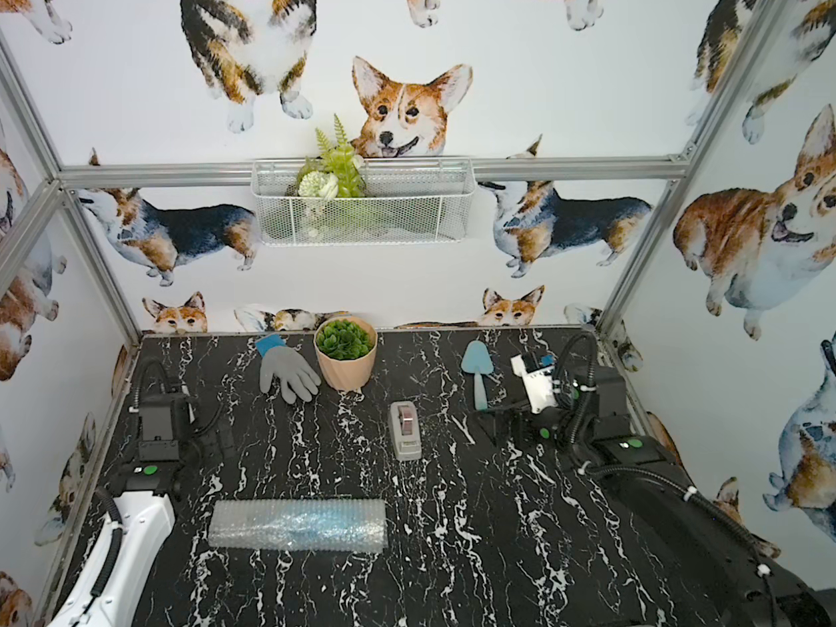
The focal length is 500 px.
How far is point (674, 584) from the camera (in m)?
0.849
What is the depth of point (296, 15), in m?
0.774
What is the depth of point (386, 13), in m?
0.777
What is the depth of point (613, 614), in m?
0.823
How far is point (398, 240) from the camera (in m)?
0.936
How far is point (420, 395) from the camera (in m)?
1.112
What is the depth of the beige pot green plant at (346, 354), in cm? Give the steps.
Endpoints: (316, 354), (375, 354)
Real span ≈ 12.4 cm
Span in the image = 375 - 316 = 59 px
Distance = focal length * real span / span in the image = 500 * 12.4 / 59 = 105.1 cm
